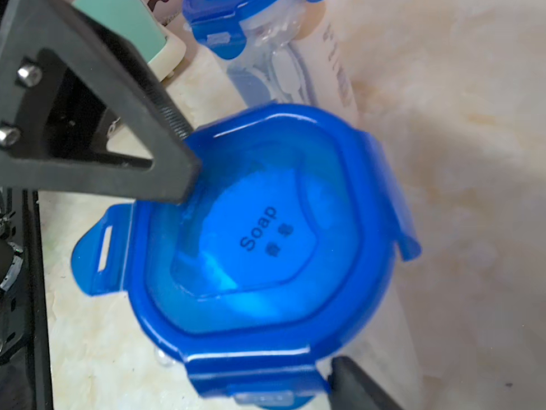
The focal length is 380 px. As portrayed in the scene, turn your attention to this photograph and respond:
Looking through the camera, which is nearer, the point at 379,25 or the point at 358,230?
the point at 358,230

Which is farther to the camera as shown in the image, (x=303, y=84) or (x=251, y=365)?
(x=303, y=84)

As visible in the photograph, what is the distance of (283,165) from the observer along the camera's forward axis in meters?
0.13

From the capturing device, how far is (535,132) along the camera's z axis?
27.2cm

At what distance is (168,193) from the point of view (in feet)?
0.40

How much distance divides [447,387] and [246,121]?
0.527 feet

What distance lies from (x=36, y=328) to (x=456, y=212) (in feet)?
1.16

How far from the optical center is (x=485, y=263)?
241mm

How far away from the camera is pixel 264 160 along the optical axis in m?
0.13

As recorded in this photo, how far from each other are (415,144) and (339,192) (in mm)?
197

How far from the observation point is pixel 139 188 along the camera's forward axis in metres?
0.12

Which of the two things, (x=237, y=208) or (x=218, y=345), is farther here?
(x=237, y=208)

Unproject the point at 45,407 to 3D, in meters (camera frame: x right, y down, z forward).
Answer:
(-0.182, 0.153, 0.281)

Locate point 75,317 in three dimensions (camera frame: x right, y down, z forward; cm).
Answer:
(-17.9, 9.7, 32.0)

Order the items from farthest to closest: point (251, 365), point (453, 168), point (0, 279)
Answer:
point (0, 279), point (453, 168), point (251, 365)

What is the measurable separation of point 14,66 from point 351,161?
0.11 meters

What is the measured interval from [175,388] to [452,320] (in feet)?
0.55

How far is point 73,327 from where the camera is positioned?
31.4 centimetres

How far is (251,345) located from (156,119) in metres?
0.07

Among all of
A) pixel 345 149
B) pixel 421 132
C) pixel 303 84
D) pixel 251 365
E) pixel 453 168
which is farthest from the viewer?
pixel 421 132

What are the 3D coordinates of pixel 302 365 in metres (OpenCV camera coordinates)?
(0.006, 0.035, 0.098)

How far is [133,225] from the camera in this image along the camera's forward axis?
0.13m

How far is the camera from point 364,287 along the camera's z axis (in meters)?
0.10
